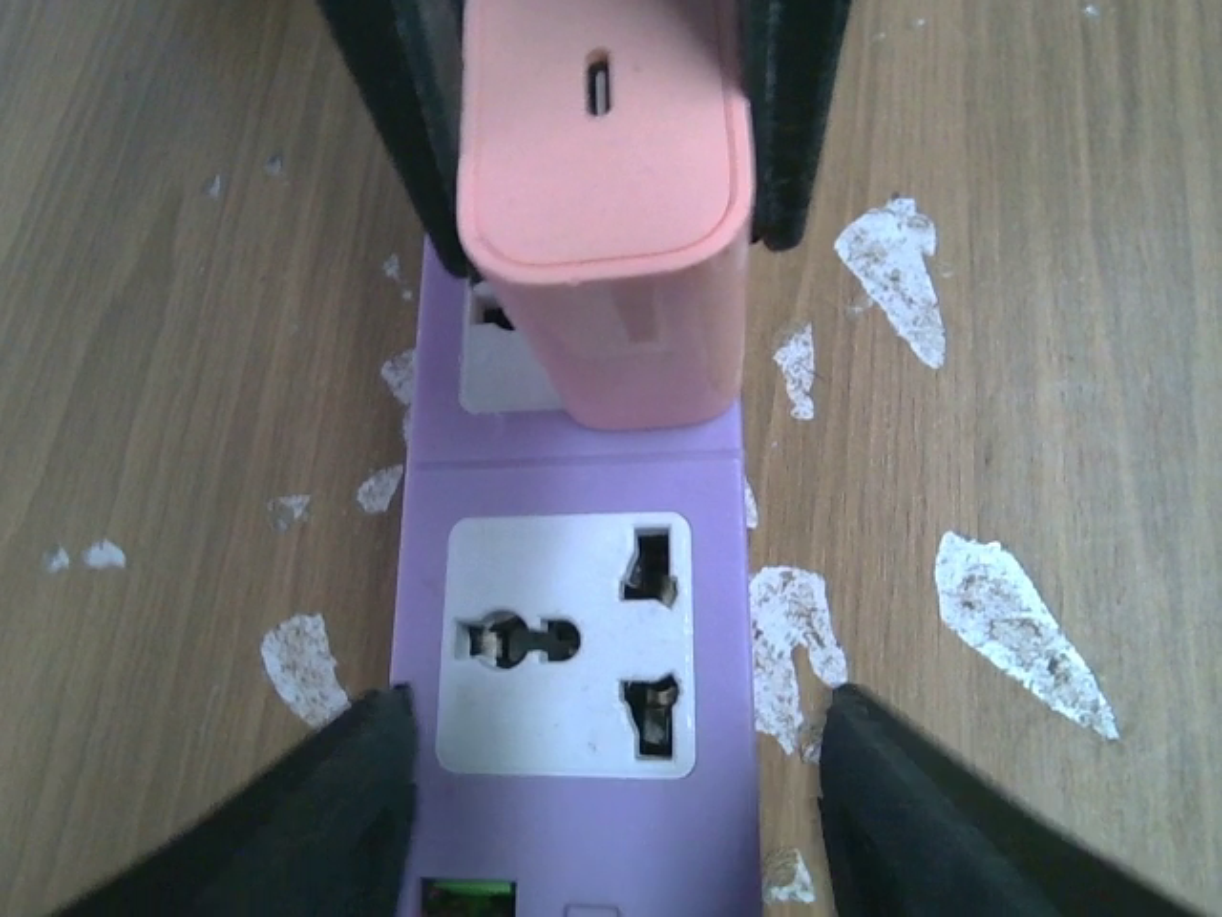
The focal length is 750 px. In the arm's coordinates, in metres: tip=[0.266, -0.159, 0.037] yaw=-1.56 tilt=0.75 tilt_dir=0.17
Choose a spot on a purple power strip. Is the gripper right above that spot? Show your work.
Purple power strip: pixel (573, 459)
Where the gripper would land: (614, 735)
Offset right in the image ≈ -0.005 m
Offset up in the image ≈ 0.036 m
Image right, in the arm's axes = (cos(yaw), sin(yaw)) = (cos(-1.56), sin(-1.56)) = (0.011, -1.000)
Image up, in the arm's axes = (-sin(yaw), cos(yaw)) = (1.000, 0.011)
Move = offset right × image right + offset up × image up = -0.005 × (0.011, -1.000) + 0.036 × (1.000, 0.011) = (0.036, 0.005) m
Goal = tip + move = (0.266, -0.159) + (0.036, 0.005) = (0.302, -0.154) m
Length of the move = √(0.036² + 0.005²) = 0.036 m
Lined up (within 0.02 m)? 0.036 ≥ 0.02, so no
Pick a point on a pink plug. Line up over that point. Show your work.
Pink plug: pixel (602, 211)
Where the gripper would land: (614, 735)
Offset right in the image ≈ 0.007 m
Offset up in the image ≈ 0.047 m
Image right, in the arm's axes = (cos(yaw), sin(yaw)) = (cos(-1.56), sin(-1.56)) = (0.011, -1.000)
Image up, in the arm's axes = (-sin(yaw), cos(yaw)) = (1.000, 0.011)
Move = offset right × image right + offset up × image up = 0.007 × (0.011, -1.000) + 0.047 × (1.000, 0.011) = (0.047, -0.006) m
Goal = tip + move = (0.266, -0.159) + (0.047, -0.006) = (0.313, -0.165) m
Length of the move = √(0.047² + (-0.006)²) = 0.047 m
Lined up already (within 0.02 m)? 0.047 ≥ 0.02, so no
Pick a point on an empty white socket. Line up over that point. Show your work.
Empty white socket: pixel (568, 644)
Where the gripper would land: (614, 735)
Offset right in the image ≈ -0.006 m
Offset up in the image ≈ 0.011 m
Image right, in the arm's axes = (cos(yaw), sin(yaw)) = (cos(-1.56), sin(-1.56)) = (0.011, -1.000)
Image up, in the arm's axes = (-sin(yaw), cos(yaw)) = (1.000, 0.011)
Move = offset right × image right + offset up × image up = -0.006 × (0.011, -1.000) + 0.011 × (1.000, 0.011) = (0.011, 0.006) m
Goal = tip + move = (0.266, -0.159) + (0.011, 0.006) = (0.277, -0.153) m
Length of the move = √(0.011² + 0.006²) = 0.013 m
Lined up already (within 0.02 m)? 0.013 < 0.02, so yes
